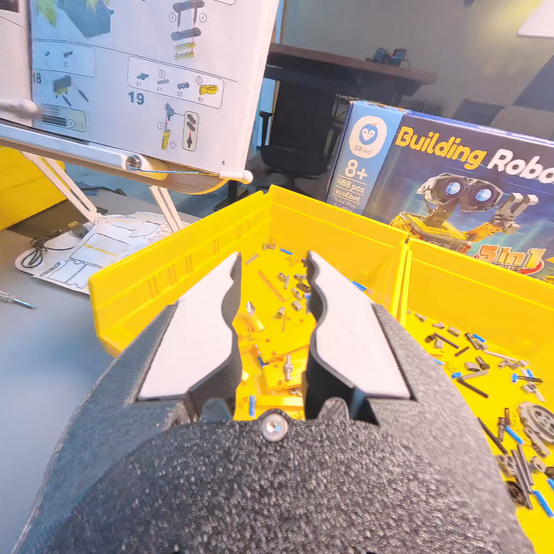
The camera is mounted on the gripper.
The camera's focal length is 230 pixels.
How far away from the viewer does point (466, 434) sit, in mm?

54 mm

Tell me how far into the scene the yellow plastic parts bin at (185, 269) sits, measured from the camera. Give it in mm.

253 mm

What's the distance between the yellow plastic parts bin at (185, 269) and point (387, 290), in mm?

213 mm

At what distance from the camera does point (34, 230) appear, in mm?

356 mm

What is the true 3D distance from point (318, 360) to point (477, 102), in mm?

337 mm

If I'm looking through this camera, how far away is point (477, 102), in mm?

244 mm

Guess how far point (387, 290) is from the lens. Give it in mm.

235 mm

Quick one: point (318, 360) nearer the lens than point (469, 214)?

yes

